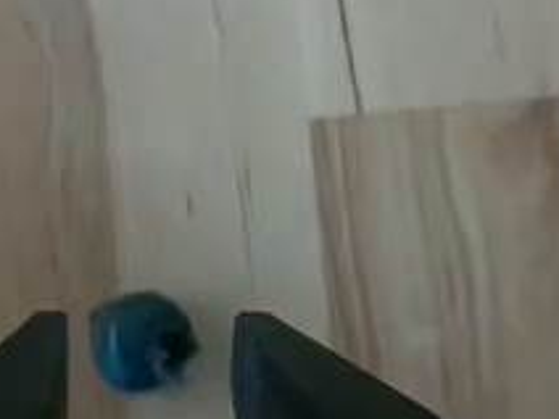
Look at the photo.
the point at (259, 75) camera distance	13.6 cm
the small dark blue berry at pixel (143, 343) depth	12.2 cm
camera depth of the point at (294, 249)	13.6 cm
